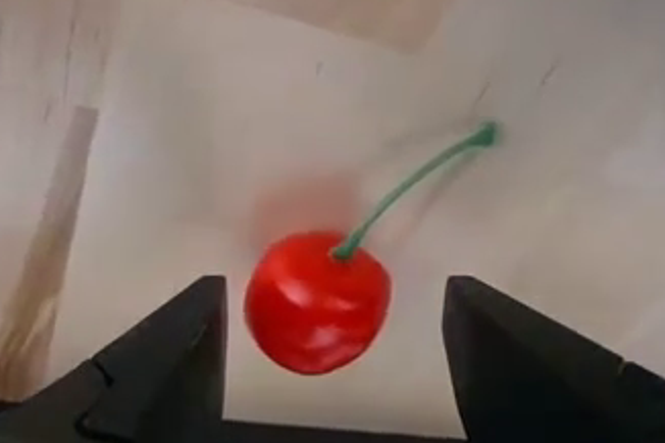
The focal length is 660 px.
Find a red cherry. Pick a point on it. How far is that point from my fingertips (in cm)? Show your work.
Where the fingertips would meet: at (349, 311), depth ≈ 11.0 cm
Red cherry: at (317, 292), depth ≈ 11.2 cm
Forward = object depth - fingertip depth = 11.2 - 11.0 = 0.2 cm
Right of the fingertips ≈ -0.5 cm
Down from the fingertips ≈ -0.3 cm
Total distance = √(forward² + right² + down²) = √(0.2² + (-0.5)² + (-0.3)²) = 0.6 cm
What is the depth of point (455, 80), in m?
0.104
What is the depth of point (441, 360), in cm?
15.7
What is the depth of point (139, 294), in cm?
12.8
